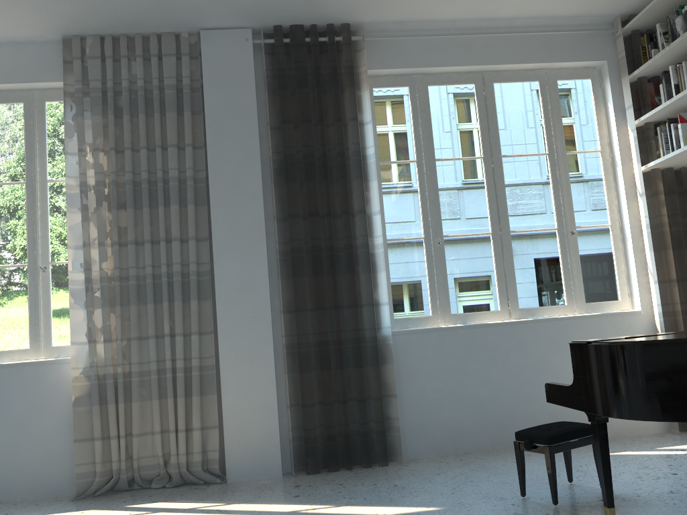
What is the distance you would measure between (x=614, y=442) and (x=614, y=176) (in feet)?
6.74

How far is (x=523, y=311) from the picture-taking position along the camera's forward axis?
455 centimetres

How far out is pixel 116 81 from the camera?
14.3ft

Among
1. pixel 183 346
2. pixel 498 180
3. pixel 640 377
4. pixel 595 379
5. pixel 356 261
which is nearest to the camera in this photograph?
pixel 640 377

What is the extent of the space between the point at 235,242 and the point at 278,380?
1.03 metres

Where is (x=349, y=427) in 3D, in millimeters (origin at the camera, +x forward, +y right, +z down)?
(4107, 39, 1122)

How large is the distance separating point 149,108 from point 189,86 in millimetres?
333

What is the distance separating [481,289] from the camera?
14.9 ft

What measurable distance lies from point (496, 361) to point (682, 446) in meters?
1.31

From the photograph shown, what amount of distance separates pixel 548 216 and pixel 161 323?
3028 millimetres

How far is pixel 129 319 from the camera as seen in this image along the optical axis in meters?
4.14

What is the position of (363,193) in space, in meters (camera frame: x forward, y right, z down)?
(4.31, 0.14, -0.52)

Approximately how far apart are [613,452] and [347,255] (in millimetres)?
2222

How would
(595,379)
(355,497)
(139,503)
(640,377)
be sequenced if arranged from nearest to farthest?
(640,377) → (595,379) → (355,497) → (139,503)

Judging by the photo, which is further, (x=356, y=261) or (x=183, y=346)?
(x=356, y=261)

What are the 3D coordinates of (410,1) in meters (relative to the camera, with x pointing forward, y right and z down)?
(4.22, 0.47, -1.88)

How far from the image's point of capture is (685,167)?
4564 millimetres

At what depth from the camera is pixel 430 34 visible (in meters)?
4.53

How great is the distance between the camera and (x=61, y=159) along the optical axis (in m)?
4.37

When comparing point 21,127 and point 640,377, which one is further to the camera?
point 21,127

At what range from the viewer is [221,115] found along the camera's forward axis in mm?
4288

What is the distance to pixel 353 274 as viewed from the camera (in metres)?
4.23

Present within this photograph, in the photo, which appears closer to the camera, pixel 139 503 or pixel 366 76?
pixel 139 503
